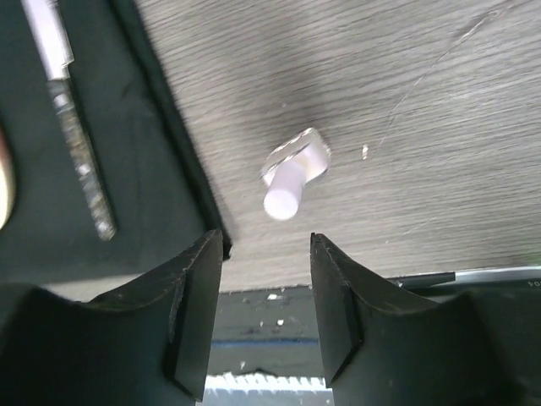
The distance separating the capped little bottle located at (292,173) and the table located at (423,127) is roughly 8 centimeters.
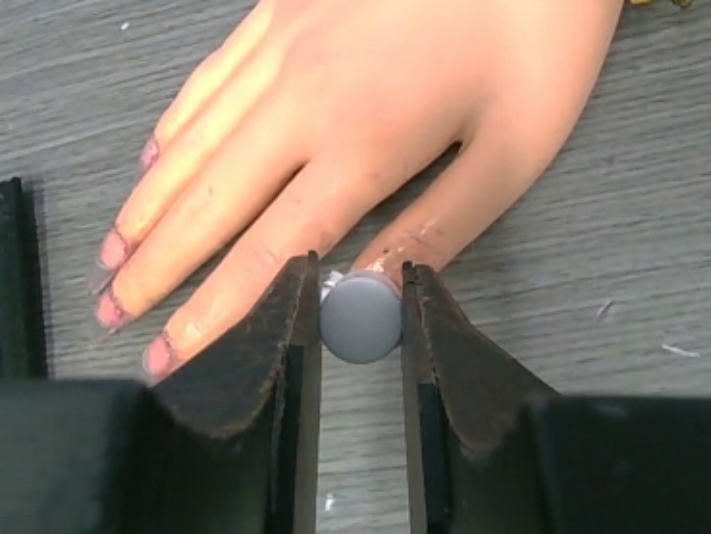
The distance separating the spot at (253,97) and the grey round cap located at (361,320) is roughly 8 centimeters.
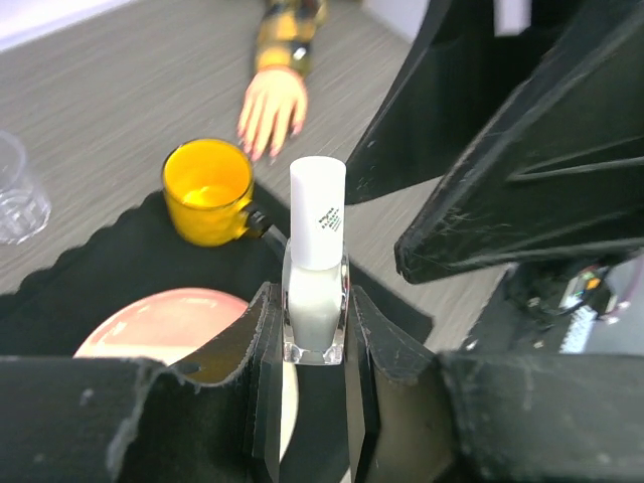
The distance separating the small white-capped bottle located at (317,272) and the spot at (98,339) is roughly 33 centimeters.
